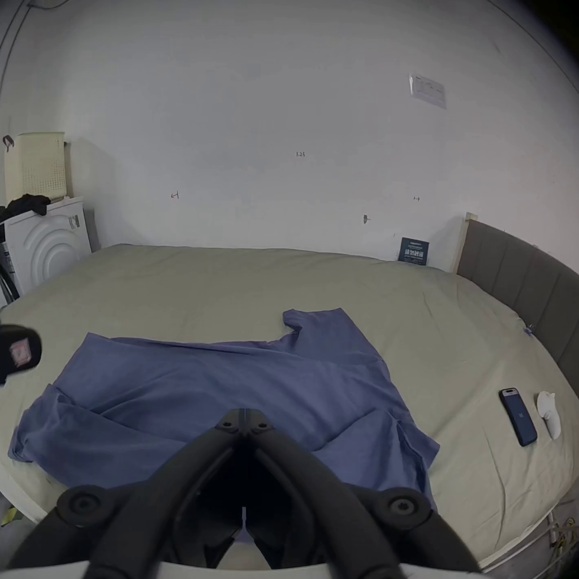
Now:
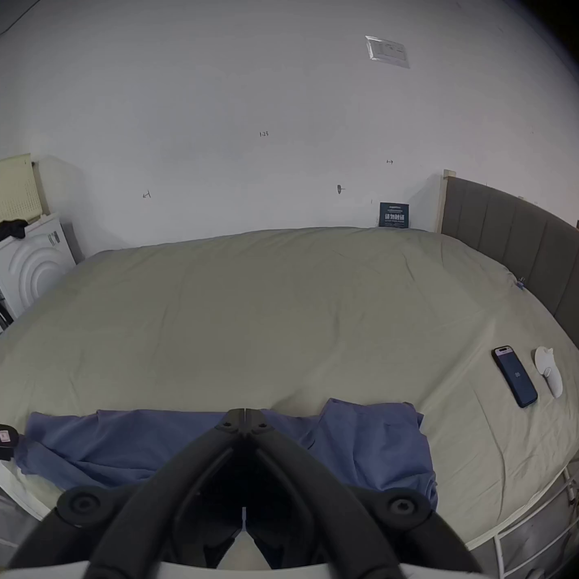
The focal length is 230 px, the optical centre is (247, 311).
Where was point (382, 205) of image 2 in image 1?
[403, 240]
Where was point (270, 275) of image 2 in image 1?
[295, 294]
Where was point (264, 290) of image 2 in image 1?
[290, 308]
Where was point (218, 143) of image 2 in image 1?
[254, 156]
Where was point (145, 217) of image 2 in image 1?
[170, 217]
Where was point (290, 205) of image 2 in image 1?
[316, 228]
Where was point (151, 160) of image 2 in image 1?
[185, 161]
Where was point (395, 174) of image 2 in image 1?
[420, 211]
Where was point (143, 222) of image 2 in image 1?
[167, 222]
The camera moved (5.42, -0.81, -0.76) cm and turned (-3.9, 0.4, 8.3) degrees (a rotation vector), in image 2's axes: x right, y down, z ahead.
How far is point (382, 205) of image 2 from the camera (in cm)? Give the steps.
Same point in image 1: (403, 240)
Lens distortion: too large to triangulate
Estimated depth ≈ 96.3 cm
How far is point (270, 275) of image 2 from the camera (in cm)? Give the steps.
Same point in image 1: (295, 294)
Lens distortion: small
Corrected for the turn = (295, 294) rotated by (3.9, -0.4, -8.3) degrees = (290, 272)
Shift in x = 290 − 270 = 20 px
Pixels from centre = 290 − 247 = 43 px
Depth = (focal length × move right − pixels from centre × move ahead) / shift = (230 × 5.42 − 43 × (-0.76)) / 20 = (1246.6 − (-32.68)) / 20 = 1279.28 / 20 = 64.0 cm
